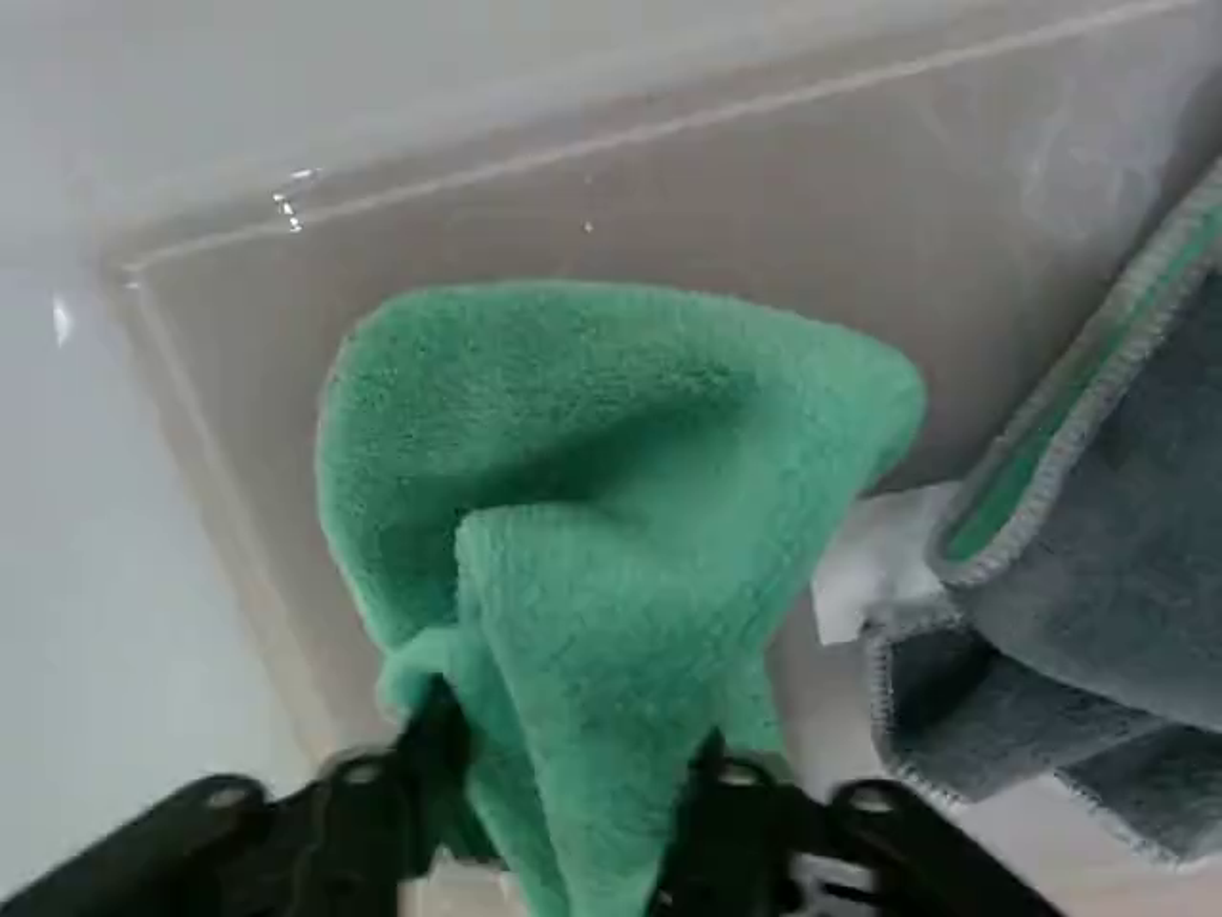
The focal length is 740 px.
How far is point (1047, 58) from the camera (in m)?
0.140
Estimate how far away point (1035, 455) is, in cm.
15.3
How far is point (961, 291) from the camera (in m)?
0.155
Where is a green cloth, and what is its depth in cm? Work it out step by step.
Pixel: (611, 497)
Edges: (466, 782), (669, 290)
Apparent span = √((669 − 466)² + (782 − 290)²) = 532 px
Actual span ≈ 9.5 cm
Distance from the camera = focal length × actual span / apparent span = 740 × 9.5 / 532 = 13.2 cm
